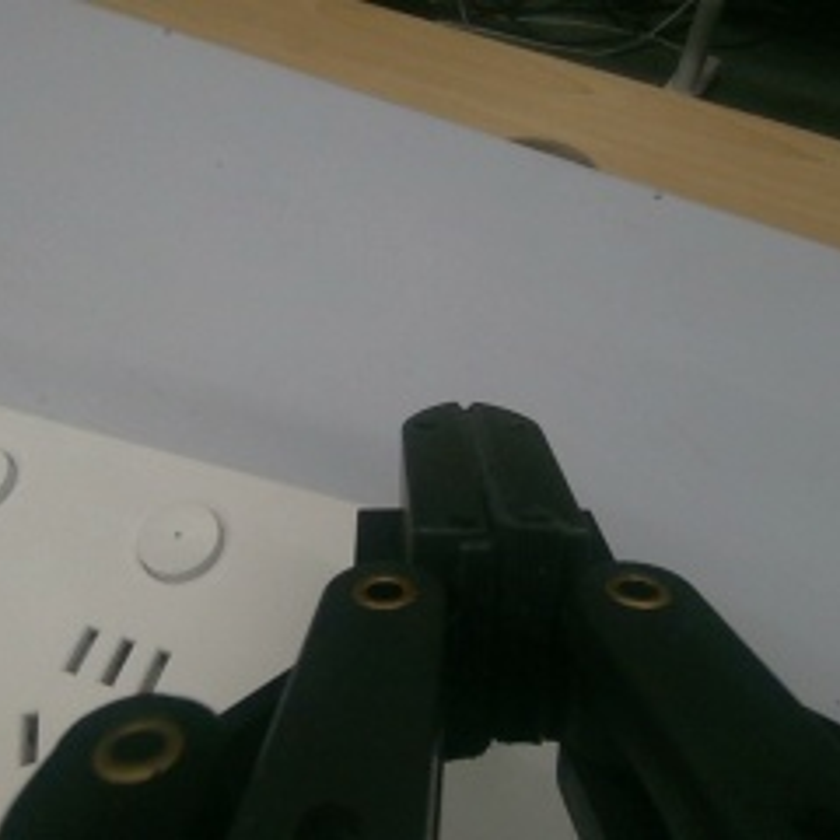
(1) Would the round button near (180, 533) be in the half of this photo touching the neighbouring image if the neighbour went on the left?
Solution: yes
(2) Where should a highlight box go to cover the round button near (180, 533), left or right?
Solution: left
